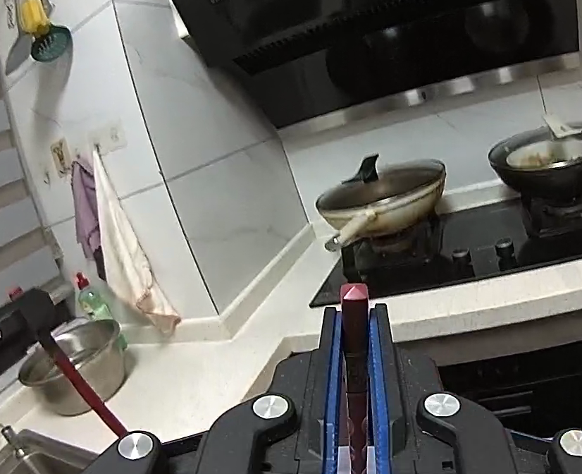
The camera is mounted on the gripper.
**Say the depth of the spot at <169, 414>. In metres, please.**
0.722 m

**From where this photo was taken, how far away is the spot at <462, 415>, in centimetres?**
7.4 cm

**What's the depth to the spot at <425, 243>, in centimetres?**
99.9 cm

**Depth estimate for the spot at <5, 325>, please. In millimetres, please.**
161 mm

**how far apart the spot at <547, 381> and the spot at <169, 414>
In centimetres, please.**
71.6 cm

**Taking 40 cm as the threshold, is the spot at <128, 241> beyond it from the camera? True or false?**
True

